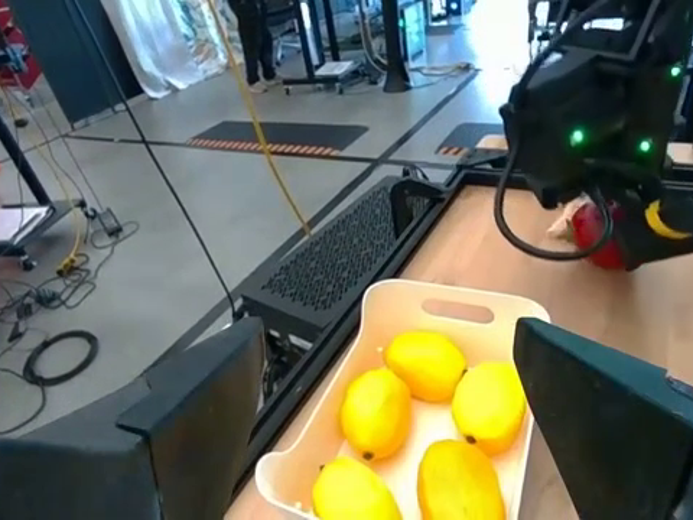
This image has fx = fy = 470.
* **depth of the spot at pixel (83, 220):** 9.2 ft
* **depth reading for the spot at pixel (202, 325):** 6.0 ft
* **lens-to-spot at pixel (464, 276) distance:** 1.6 ft
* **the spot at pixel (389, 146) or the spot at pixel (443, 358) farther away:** the spot at pixel (389, 146)
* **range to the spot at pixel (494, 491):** 0.9 ft
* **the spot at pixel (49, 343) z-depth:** 6.2 ft
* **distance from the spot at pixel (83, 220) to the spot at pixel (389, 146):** 6.3 ft
